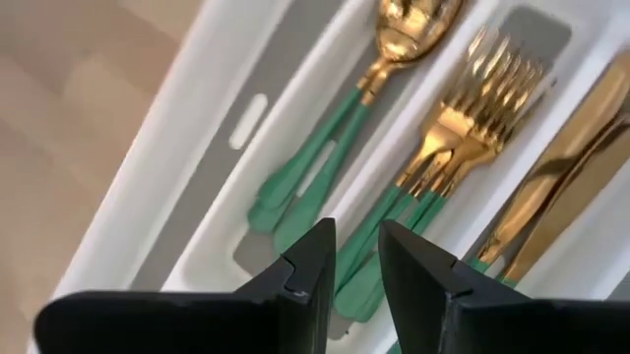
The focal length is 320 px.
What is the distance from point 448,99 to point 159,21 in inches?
8.35

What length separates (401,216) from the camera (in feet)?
0.621

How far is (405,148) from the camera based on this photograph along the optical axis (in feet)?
0.607

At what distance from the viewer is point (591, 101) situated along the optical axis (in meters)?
0.156

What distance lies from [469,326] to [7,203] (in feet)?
1.247

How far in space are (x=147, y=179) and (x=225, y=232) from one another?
61 millimetres

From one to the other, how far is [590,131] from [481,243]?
0.077 metres

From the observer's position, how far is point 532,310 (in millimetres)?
36

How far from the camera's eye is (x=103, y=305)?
0.036m

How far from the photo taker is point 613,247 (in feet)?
0.483

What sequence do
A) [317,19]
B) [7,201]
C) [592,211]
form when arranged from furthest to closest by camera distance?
[7,201]
[317,19]
[592,211]

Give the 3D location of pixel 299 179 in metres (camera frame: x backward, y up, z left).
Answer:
(-0.208, 0.001, 0.012)

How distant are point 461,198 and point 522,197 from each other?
0.030 m

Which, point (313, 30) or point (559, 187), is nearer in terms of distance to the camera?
point (559, 187)

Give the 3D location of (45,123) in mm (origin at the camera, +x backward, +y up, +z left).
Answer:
(-267, 48, 231)

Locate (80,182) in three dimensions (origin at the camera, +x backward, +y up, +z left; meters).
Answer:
(-0.260, -0.002, 0.196)

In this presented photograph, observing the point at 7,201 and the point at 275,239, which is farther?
the point at 7,201

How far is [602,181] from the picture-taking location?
159mm

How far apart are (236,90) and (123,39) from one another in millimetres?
109

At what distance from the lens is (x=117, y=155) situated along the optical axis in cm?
24.9

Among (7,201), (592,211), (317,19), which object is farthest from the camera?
(7,201)

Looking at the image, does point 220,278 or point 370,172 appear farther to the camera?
point 220,278

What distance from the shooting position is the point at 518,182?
0.520 ft
